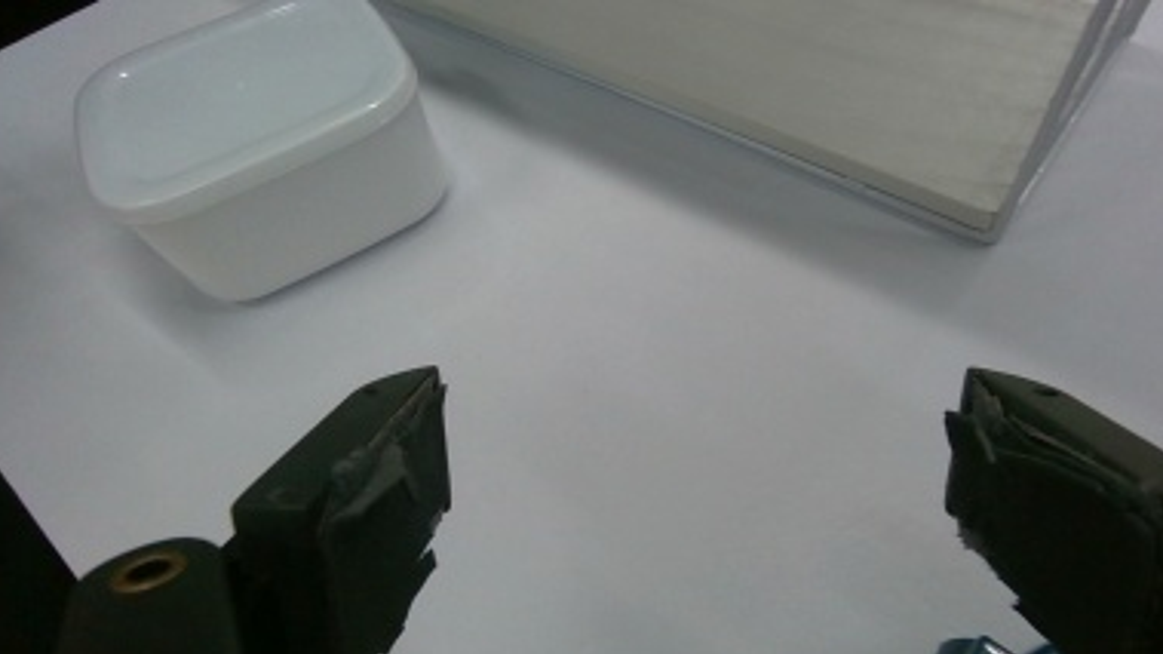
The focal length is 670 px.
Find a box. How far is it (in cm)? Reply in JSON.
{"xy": [256, 139], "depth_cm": 24.1}
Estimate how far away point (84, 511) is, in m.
0.238
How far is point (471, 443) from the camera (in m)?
0.237
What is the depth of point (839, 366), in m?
0.237
